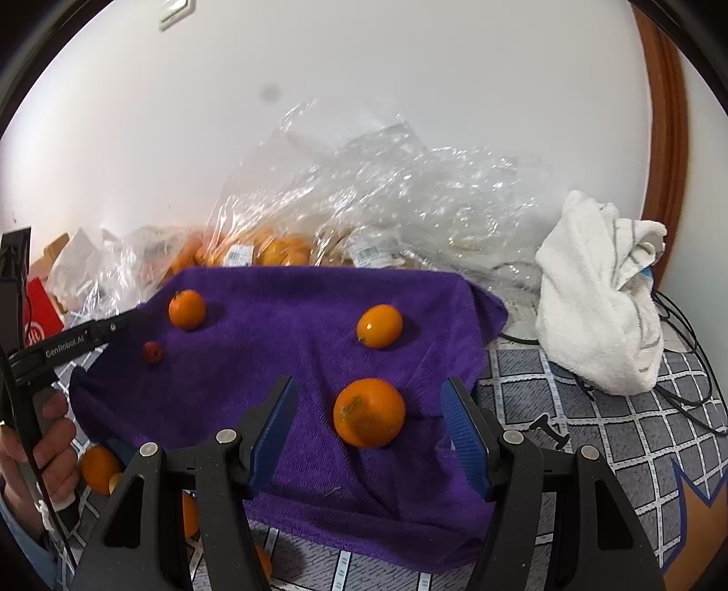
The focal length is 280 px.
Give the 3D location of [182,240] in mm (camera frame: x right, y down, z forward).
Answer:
(-286, -106, 350)

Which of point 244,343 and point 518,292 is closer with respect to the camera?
point 244,343

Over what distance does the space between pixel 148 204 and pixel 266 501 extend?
0.595 metres

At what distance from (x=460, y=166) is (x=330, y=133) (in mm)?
178

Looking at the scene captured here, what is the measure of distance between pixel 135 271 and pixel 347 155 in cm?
34.1

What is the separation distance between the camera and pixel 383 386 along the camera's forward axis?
0.150m

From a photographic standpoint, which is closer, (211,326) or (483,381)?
(483,381)

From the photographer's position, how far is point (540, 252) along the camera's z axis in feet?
0.801

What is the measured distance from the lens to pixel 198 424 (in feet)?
0.538

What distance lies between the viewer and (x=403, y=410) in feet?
0.482

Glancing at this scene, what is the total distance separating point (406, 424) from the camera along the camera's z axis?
0.159 meters

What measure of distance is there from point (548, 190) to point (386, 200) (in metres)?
0.242

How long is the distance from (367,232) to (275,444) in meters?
0.252

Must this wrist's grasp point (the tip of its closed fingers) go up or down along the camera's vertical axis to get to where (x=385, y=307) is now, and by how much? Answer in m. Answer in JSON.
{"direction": "up", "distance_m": 0.039}

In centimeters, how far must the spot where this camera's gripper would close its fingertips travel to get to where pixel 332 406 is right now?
6.0

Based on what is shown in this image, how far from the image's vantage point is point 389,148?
310 mm

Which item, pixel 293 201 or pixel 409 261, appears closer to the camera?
pixel 409 261

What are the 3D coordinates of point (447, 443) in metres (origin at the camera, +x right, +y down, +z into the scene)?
(0.045, 0.078, 0.145)

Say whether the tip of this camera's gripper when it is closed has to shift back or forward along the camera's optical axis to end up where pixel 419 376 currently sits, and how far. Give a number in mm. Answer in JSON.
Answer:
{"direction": "forward", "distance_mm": 57}

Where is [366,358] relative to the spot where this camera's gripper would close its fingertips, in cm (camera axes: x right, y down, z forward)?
(-0.4, 0.0, 7.9)

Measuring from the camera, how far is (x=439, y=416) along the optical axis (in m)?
0.160

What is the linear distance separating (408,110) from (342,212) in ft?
0.543

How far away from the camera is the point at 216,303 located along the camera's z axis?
10.96 inches

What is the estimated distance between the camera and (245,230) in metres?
0.348

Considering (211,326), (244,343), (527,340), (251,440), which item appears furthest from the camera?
(211,326)

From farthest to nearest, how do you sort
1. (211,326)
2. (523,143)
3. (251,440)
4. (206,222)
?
(206,222) → (523,143) → (211,326) → (251,440)

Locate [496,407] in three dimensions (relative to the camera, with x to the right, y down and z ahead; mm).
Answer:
(86, 66, 169)
